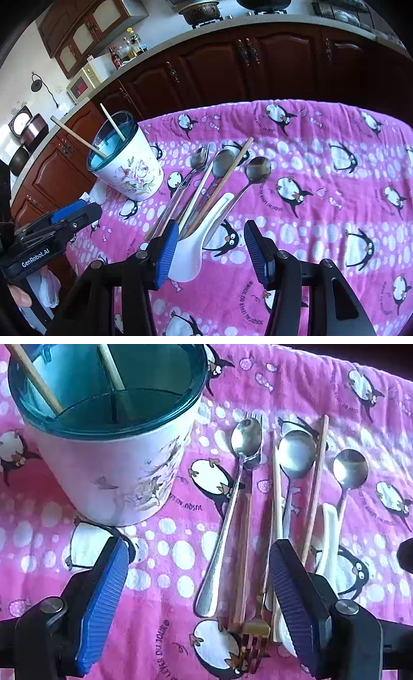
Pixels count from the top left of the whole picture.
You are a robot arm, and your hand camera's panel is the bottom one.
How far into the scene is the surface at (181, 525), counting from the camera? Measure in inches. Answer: 9.8 in.
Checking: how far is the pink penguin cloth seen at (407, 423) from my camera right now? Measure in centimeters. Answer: 33.0 cm.
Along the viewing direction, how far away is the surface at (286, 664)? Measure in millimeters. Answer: 199 mm.
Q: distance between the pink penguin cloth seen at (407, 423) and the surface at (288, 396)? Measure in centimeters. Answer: 16.8 cm.
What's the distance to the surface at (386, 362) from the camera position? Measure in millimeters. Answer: 940 mm.
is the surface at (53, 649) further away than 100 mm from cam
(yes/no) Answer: No.
